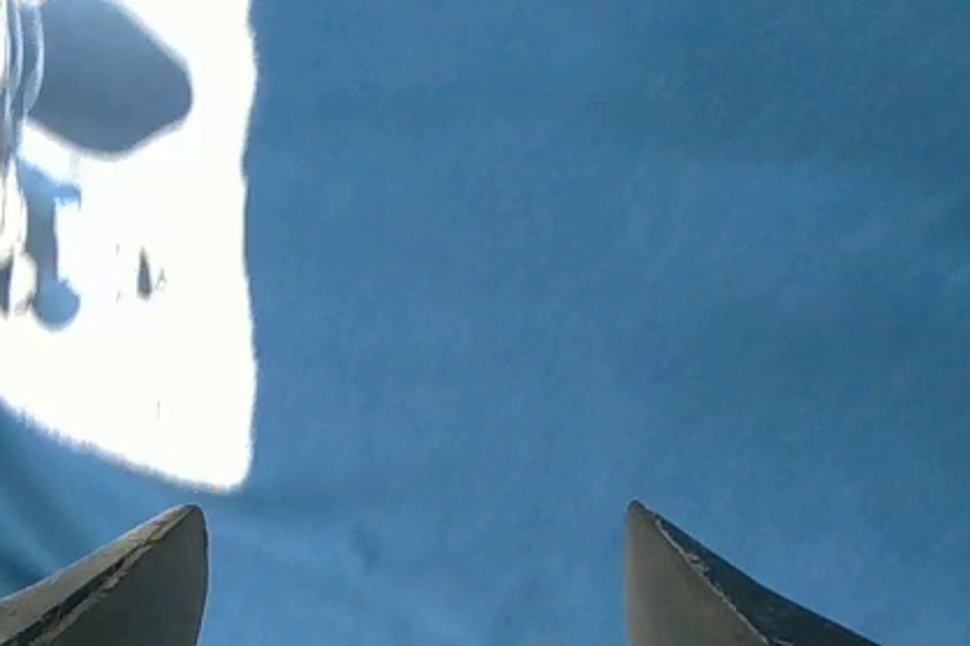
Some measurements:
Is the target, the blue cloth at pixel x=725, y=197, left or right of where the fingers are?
Confirmed: right.
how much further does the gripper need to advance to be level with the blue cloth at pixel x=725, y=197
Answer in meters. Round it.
Roughly 0.09m.
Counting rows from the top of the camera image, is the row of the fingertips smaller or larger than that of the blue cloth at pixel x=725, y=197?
The row number is larger for the fingertips.
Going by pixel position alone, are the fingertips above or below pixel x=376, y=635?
In the image, the fingertips are above pixel x=376, y=635.
